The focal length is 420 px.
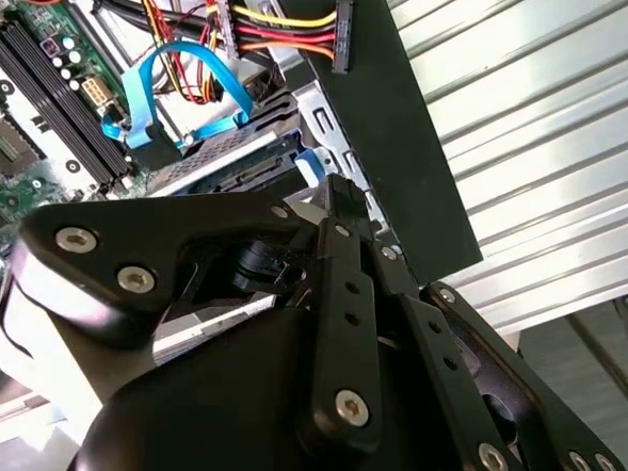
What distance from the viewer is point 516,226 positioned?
16.42 inches

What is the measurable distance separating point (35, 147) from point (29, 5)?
0.363 feet

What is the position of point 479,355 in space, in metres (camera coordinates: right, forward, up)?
(0.043, 0.111, -0.032)

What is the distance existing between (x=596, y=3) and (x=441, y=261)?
25.1cm

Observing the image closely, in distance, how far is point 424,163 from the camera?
19.2 centimetres

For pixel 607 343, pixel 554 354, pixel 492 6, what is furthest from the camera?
pixel 554 354

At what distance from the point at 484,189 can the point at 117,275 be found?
0.378m

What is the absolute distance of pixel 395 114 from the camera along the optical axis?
7.10 inches

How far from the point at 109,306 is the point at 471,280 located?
0.434 meters

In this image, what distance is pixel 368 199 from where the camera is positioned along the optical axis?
20.7 centimetres

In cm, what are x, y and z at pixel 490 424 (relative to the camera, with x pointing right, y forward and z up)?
(3.2, 7.7, -3.4)

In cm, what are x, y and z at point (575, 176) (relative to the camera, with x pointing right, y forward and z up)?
(23.9, 38.7, 5.4)

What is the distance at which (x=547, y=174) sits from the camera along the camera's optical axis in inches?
15.18

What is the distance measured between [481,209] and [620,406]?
170.7 centimetres

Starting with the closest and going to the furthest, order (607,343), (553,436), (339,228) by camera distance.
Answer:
(553,436), (339,228), (607,343)

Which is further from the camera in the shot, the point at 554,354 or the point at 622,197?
the point at 554,354

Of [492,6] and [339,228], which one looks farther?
[492,6]

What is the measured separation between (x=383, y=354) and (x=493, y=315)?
42.9 cm

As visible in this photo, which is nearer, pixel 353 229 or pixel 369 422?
pixel 369 422

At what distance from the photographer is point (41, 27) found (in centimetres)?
30.0

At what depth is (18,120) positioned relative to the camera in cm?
33.7

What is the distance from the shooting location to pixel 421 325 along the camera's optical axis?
0.311 feet

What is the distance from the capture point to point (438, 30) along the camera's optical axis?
321mm
